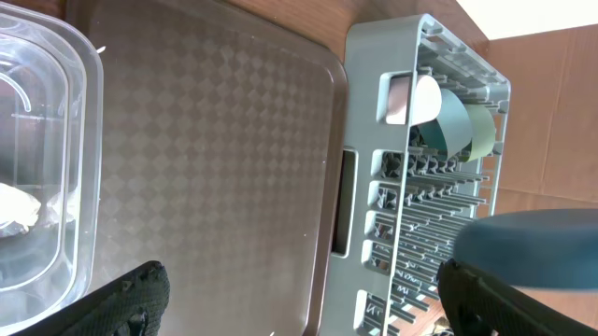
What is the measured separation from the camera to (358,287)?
1.334ft

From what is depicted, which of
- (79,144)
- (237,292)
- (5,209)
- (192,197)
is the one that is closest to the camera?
(5,209)

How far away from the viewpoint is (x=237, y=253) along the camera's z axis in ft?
1.079

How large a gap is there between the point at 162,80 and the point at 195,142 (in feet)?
0.195

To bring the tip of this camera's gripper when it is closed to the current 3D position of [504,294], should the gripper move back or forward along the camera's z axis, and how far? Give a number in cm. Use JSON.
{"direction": "back", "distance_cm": 2.7}

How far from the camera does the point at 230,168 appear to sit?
30.9cm

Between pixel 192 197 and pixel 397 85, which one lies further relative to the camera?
pixel 397 85

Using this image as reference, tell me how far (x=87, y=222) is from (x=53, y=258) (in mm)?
30

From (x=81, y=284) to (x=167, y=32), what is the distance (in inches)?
8.24

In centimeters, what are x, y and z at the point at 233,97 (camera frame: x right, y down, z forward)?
(-6.7, -7.1, 30.1)

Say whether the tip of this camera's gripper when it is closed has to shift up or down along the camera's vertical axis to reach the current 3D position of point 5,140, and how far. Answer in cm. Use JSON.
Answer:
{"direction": "up", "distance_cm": 5.1}

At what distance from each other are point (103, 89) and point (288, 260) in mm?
273

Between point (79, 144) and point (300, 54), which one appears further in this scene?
point (300, 54)

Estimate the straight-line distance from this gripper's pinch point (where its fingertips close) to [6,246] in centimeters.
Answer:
20.3

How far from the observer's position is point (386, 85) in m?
0.382

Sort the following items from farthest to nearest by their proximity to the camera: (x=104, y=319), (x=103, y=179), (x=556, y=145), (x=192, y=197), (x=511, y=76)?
(x=511, y=76), (x=556, y=145), (x=192, y=197), (x=103, y=179), (x=104, y=319)

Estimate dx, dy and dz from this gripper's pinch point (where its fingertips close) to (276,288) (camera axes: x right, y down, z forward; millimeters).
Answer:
(-30, 116, 282)

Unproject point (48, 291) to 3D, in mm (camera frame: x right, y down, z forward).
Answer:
(-170, 83, 202)

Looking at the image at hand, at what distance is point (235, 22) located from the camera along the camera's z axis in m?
0.290

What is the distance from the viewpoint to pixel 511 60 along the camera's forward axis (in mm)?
802

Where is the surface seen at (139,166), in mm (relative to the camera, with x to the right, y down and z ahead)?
(-133, -2, 248)

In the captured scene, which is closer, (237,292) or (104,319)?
(104,319)

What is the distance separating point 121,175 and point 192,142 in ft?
0.210

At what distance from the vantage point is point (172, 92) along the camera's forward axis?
0.850 ft

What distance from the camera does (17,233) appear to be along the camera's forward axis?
18.8cm

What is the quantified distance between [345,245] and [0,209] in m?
0.351

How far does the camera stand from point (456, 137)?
0.450 metres
